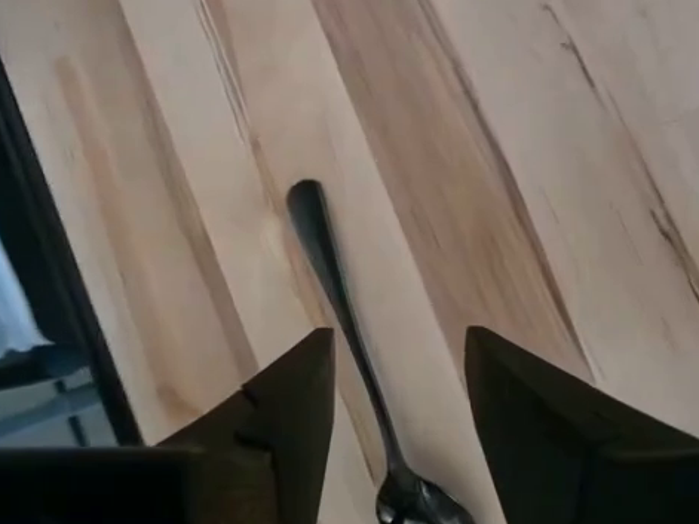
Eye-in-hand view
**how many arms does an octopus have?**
an octopus has eight arms.

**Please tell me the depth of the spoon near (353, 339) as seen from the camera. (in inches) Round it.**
8

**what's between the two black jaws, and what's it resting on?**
a dark spoon is between the jaws, resting on a wooden surface.

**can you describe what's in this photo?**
a dark, shiny spoon lies on a pale wooden surface with brown grain streaks. two black gripper jaws reach in from the bottom, one on each side of it. past the dark edge on the left there's a dim bit of background.

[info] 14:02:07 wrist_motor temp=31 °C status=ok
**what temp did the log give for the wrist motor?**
the log gave 31 °C for the wrist motor.

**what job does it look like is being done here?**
probably picking up a spoon

